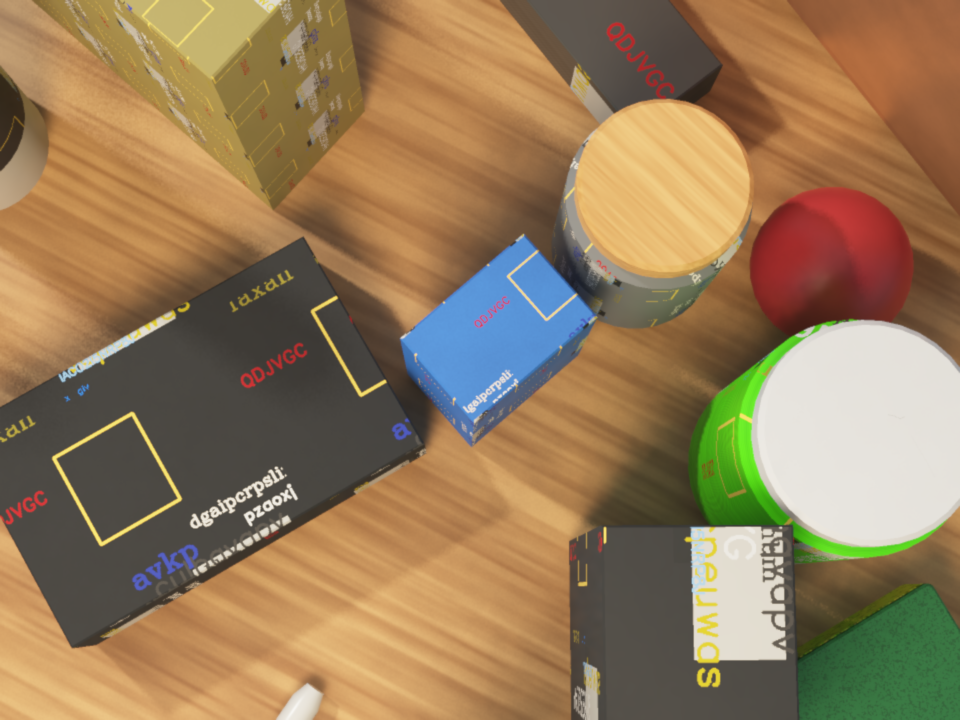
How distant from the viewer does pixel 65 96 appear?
70.7 centimetres

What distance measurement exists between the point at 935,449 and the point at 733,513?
0.096m

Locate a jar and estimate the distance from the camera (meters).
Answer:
[652, 211], 0.585 meters

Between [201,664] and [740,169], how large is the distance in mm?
302

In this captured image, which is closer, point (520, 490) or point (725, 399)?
point (725, 399)

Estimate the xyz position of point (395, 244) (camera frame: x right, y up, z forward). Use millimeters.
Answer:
(-37, 50, 700)

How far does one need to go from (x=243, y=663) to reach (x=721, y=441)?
0.740ft

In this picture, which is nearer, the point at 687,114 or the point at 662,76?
the point at 687,114

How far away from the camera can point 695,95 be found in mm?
695

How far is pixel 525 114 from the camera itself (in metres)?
0.709

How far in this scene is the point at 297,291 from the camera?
2.134 feet

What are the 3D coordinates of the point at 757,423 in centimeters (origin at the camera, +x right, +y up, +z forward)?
(9.4, -2.2, 54.4)

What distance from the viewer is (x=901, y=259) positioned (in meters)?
0.643

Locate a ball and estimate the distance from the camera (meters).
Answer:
(830,260), 0.634 meters

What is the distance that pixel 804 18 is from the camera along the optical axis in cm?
71.2

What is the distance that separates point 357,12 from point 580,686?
1.021 feet

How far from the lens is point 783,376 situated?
544 millimetres

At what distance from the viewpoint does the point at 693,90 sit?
2.232ft

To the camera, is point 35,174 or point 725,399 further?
point 35,174
